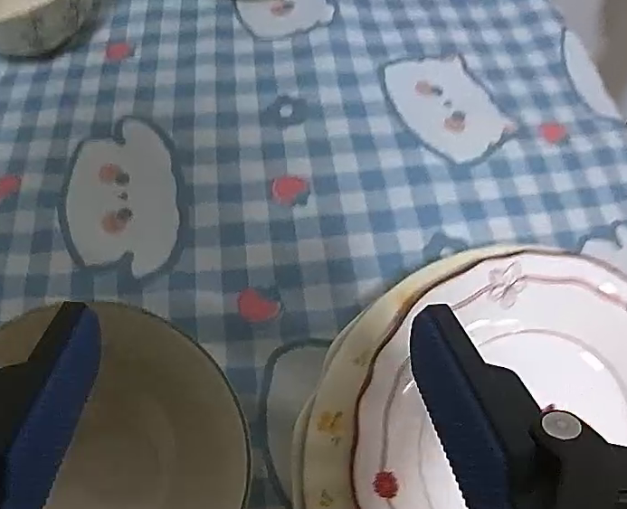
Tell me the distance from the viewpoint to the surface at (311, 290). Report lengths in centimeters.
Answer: 30.1
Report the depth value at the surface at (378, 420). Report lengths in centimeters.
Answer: 22.1
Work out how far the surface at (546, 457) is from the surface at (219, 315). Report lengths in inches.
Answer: 9.1
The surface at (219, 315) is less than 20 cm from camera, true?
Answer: no
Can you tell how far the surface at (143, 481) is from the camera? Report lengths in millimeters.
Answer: 217
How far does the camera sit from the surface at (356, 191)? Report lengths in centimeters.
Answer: 33.2
